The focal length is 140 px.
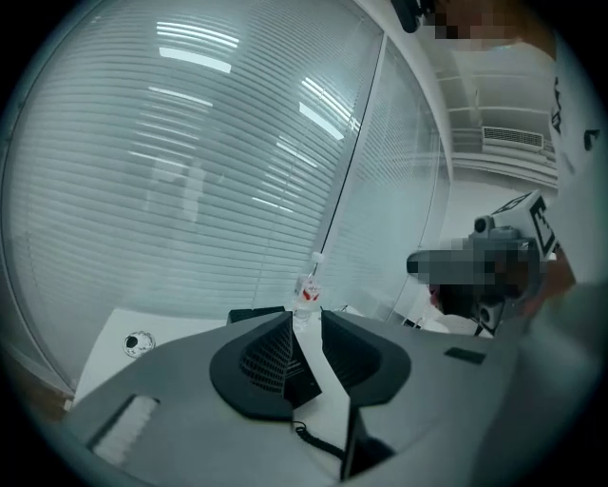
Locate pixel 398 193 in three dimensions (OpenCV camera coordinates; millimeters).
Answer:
(484, -254, 642)

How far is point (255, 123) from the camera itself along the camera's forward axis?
0.846 feet

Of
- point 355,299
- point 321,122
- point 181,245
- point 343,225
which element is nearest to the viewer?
point 181,245

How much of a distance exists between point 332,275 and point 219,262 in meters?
0.393

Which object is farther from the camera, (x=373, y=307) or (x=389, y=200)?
(x=373, y=307)

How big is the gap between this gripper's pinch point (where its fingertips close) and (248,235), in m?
0.276

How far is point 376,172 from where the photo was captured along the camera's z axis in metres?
0.511

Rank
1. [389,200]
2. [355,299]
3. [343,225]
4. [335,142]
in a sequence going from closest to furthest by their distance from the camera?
[335,142] → [343,225] → [389,200] → [355,299]

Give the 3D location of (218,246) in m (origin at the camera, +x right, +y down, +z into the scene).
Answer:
(-0.197, 0.010, 0.302)

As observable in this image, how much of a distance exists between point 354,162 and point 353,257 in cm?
36.7

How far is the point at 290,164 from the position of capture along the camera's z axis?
0.335 metres

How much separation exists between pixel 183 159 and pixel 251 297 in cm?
37.7

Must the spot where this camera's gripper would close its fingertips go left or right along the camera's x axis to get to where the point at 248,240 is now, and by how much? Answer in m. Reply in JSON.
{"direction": "left", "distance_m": 0.145}

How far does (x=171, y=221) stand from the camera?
23.0cm

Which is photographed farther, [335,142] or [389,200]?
[389,200]

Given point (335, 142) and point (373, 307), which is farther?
point (373, 307)

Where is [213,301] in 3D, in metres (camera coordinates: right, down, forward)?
(-0.242, 0.157, 0.327)

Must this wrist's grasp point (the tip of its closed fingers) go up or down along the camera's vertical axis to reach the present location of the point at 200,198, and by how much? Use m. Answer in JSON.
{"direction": "up", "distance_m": 0.145}

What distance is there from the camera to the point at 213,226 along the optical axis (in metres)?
0.283

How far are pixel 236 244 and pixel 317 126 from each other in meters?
0.388

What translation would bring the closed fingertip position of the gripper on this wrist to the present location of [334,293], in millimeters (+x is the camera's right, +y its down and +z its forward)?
(123, 167, 485)

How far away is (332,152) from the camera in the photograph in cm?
39.0

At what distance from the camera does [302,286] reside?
1.086 ft

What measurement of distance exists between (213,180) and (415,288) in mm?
1711

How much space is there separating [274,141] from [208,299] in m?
0.427

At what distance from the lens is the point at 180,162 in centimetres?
20.7

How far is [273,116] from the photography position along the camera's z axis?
272 millimetres
